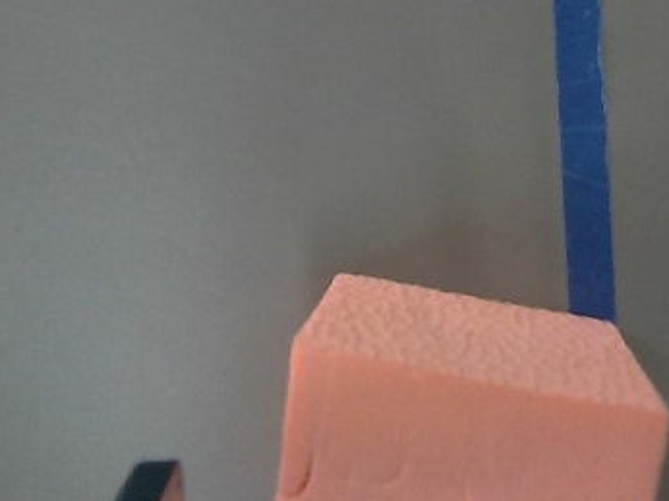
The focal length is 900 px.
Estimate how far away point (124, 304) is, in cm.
19.9
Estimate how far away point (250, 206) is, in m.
0.196
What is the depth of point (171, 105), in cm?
19.6
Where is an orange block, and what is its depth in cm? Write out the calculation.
Location: (472, 442)
Edge pixels: (285, 442), (654, 498)
Apparent span = √((654 − 285)² + (498 − 442)²) = 373 px
True span ≈ 5.5 cm
Distance = focal length × true span ÷ apparent span = 900 × 5.5 ÷ 373 = 13.3 cm
